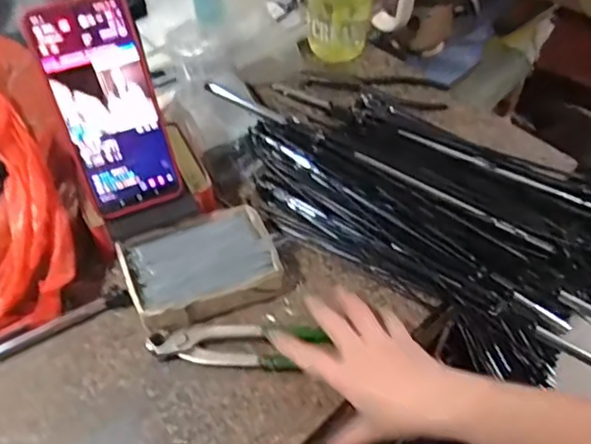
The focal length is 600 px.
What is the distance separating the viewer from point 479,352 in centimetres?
52.1

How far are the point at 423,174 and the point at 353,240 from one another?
0.293 feet

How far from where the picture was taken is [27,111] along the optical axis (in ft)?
1.76

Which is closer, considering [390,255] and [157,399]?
[157,399]

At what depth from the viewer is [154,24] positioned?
0.77 m

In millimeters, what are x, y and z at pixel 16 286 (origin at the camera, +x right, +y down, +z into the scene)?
(-220, 53, 479)

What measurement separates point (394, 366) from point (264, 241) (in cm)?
18.1

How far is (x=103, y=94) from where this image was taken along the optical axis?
1.626 ft

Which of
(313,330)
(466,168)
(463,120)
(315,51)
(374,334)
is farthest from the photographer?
(315,51)

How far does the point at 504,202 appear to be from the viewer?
1.841ft

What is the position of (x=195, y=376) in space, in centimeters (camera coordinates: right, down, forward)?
(-8.3, 12.9, 49.0)

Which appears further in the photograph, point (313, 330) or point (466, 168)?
point (466, 168)

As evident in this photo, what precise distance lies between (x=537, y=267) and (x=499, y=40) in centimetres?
72.7

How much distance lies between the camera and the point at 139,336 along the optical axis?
514mm

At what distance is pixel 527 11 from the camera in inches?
43.04

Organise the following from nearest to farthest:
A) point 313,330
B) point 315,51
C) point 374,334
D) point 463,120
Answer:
1. point 374,334
2. point 313,330
3. point 463,120
4. point 315,51

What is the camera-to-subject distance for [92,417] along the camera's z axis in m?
0.47

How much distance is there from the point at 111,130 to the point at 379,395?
11.80 inches

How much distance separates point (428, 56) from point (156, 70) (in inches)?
16.26

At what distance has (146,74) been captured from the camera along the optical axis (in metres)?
0.51

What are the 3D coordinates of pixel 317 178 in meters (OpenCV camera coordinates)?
(0.021, -0.040, 0.591)

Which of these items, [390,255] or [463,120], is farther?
[463,120]

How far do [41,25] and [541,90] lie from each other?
1357 mm
